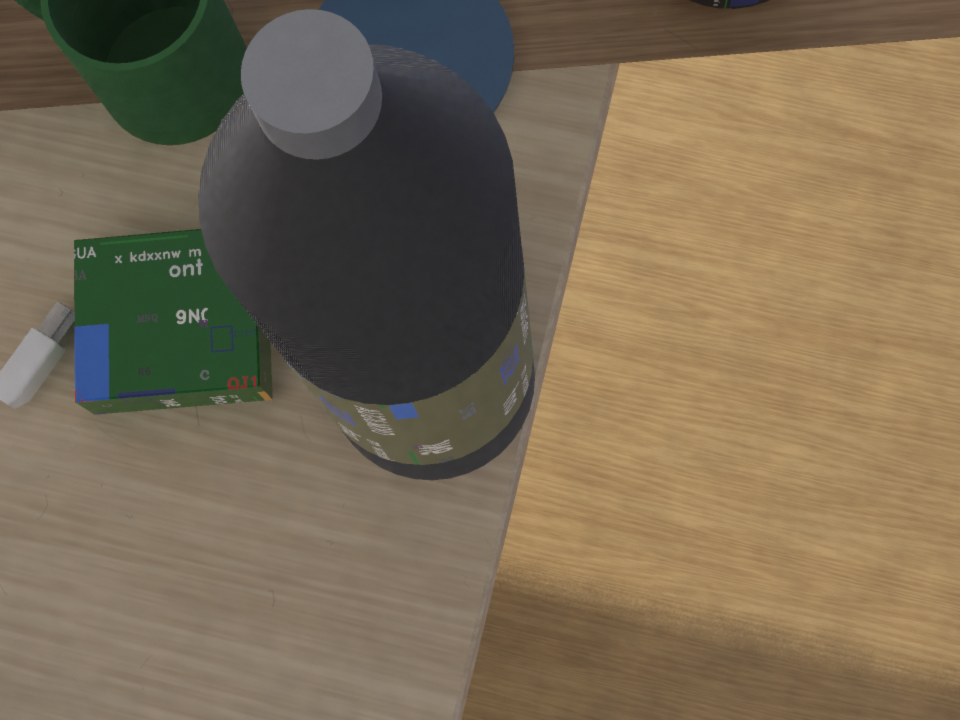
1. Does the spot at (291, 173) sit beyond the 62 cm mark from the camera? Write 1 for yes and 0 for no.
0
2. Does the box at pixel (161, 327) sit beyond the 100 cm mark from the camera? Write 1 for yes and 0 for no.
0
3. Does the plug at pixel (36, 357) sit beyond the 90 cm mark from the camera? Write 1 for yes and 0 for no.
0
4. Does the bottle at pixel (376, 242) sit beyond the 20 cm mark from the camera? Write 1 for yes and 0 for no.
1
5. Does the spot at (443, 57) sit beyond the 200 cm mark from the camera? Write 1 for yes and 0 for no.
0
6. Does the spot at (78, 68) sit beyond the 40 cm mark from the camera? Write 1 for yes and 0 for no.
1
7. Give the depth of the spot at (267, 629) relative to the camera. Use centimeters. Roughly is fine.
61
8. Checking: how far is the spot at (407, 43) from my camera right now? Use centimeters. Roughly is fine.
67
